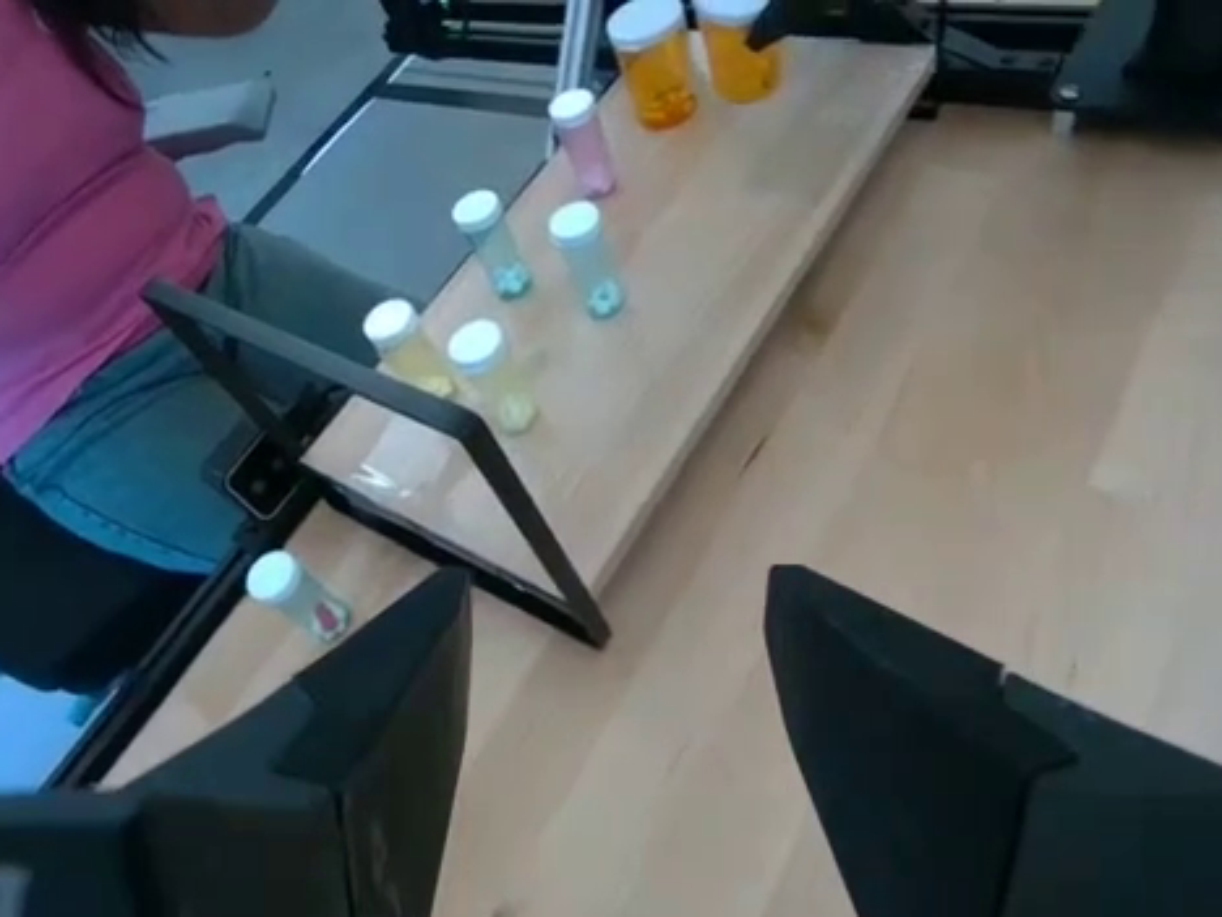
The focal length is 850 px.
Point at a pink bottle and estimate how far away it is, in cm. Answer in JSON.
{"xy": [575, 121], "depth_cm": 47.8}
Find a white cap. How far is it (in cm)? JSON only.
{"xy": [479, 348], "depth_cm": 39.3}
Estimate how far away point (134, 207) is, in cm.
83.7
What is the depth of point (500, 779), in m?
0.390
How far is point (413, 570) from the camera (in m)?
0.470
